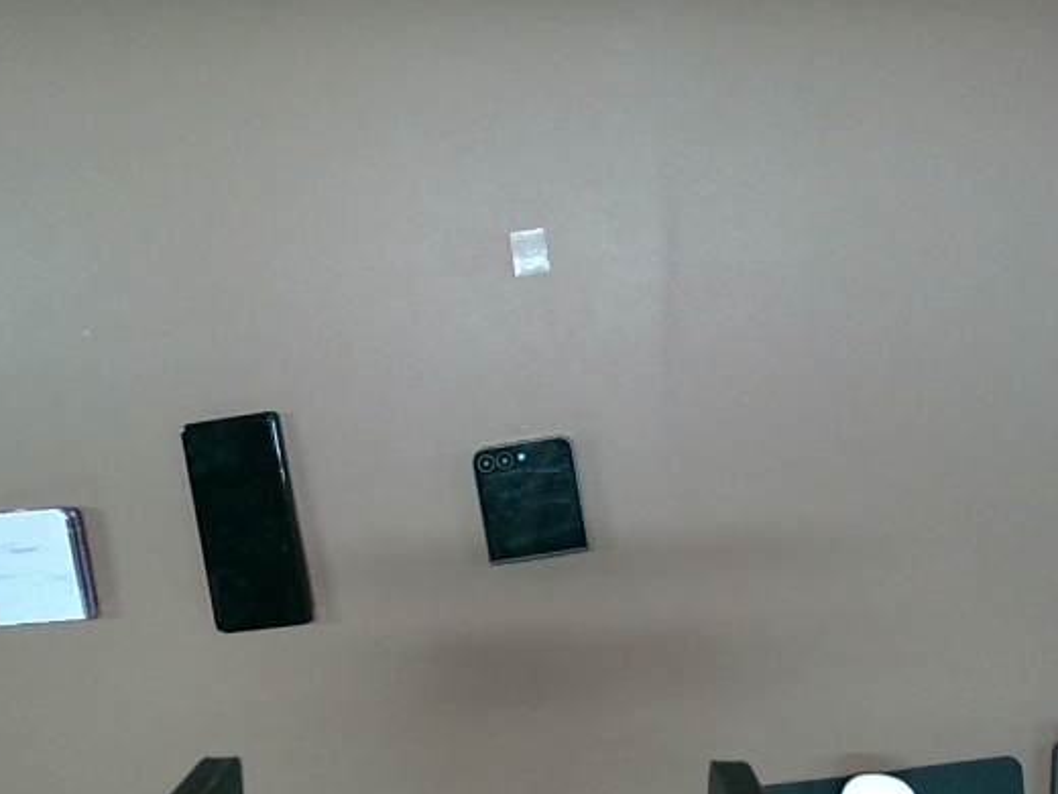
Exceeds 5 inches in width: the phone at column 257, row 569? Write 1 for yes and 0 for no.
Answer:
0
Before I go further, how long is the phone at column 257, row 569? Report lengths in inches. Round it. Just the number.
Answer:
6
